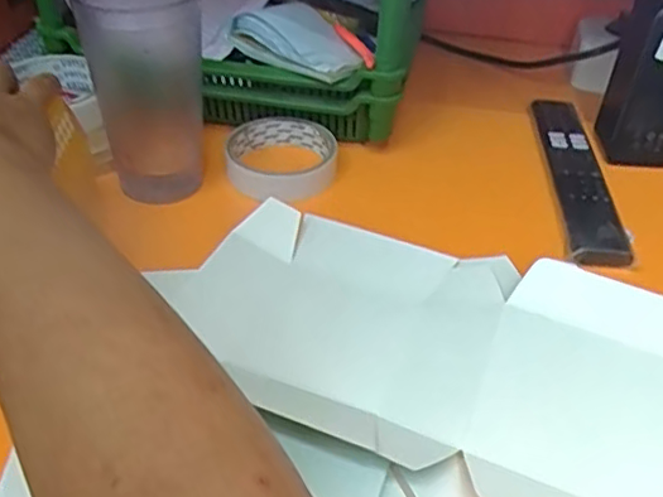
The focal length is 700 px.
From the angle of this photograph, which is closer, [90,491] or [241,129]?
[90,491]

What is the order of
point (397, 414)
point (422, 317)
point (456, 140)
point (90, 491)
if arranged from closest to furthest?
point (90, 491), point (397, 414), point (422, 317), point (456, 140)

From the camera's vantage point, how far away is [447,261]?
45.3cm

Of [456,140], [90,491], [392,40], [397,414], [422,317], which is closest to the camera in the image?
[90,491]

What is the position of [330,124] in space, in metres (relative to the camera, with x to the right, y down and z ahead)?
(-0.001, -0.100, 0.565)

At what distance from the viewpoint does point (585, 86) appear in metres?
0.691

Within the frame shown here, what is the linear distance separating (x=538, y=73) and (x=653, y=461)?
1.440ft

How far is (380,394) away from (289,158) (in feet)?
0.875

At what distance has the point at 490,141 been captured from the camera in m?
0.644

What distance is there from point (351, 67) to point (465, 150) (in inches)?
5.95

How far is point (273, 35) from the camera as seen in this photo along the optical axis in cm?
52.1

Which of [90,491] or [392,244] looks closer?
[90,491]

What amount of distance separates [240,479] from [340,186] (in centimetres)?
35.6

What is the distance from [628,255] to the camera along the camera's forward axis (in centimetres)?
47.1

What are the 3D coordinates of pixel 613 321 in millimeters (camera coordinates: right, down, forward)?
(163, 42, 407)

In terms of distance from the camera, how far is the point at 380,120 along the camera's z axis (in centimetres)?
56.8

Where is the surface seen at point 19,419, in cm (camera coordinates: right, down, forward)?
(-10.1, 5.5, 22.7)

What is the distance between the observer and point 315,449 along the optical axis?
1.096 feet

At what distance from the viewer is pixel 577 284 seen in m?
0.416

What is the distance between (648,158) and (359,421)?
0.358 m

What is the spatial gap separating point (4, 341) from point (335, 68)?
0.358 metres

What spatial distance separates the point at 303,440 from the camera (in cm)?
33.3

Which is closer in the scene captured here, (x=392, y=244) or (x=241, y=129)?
(x=392, y=244)
